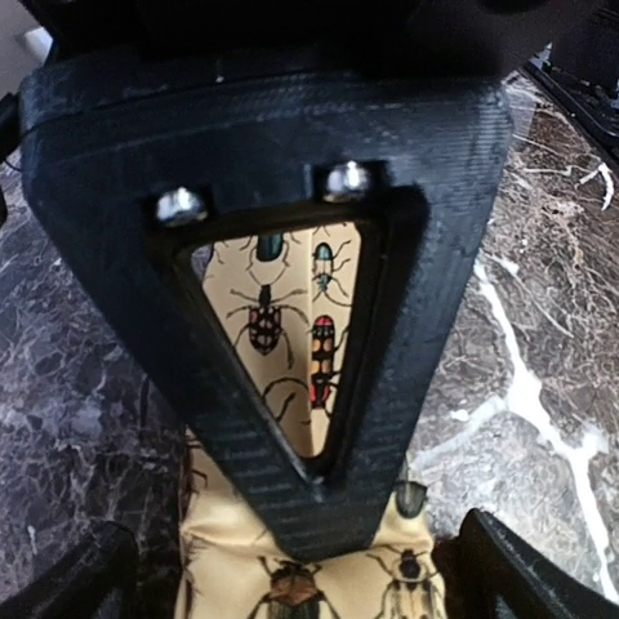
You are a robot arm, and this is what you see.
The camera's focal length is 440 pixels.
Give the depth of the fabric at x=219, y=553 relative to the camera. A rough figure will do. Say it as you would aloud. eight centimetres
